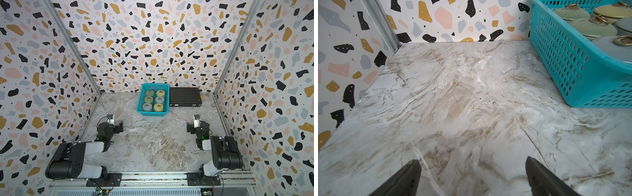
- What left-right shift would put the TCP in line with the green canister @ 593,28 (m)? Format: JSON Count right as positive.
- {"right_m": 0.22}
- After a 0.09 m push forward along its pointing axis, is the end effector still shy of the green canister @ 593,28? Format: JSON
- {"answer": true}
